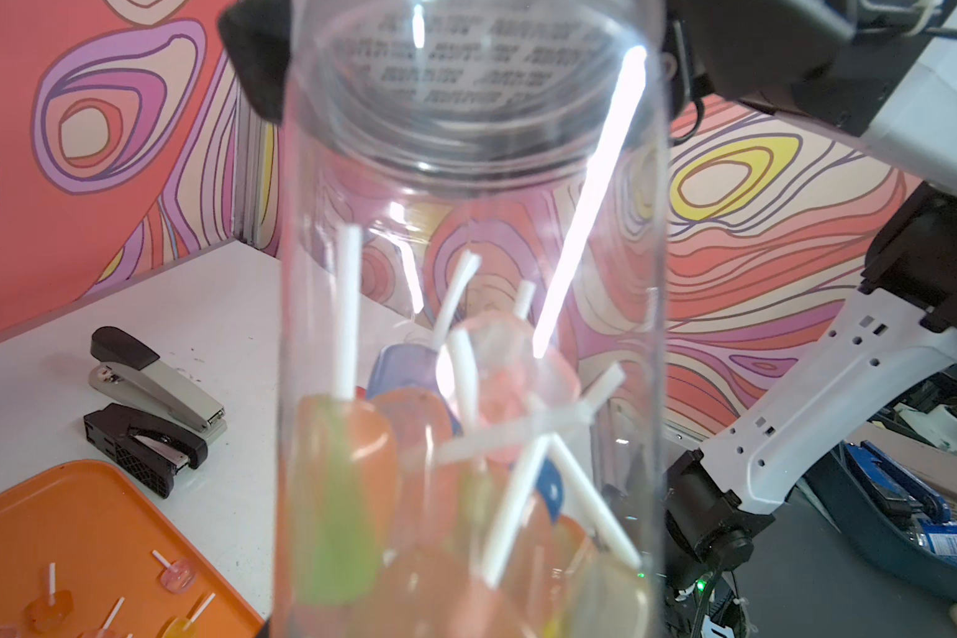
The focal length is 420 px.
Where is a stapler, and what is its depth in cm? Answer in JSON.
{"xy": [134, 378], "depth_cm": 42.2}
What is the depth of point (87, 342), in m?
0.484
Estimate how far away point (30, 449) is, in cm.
37.3
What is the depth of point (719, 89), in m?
0.067
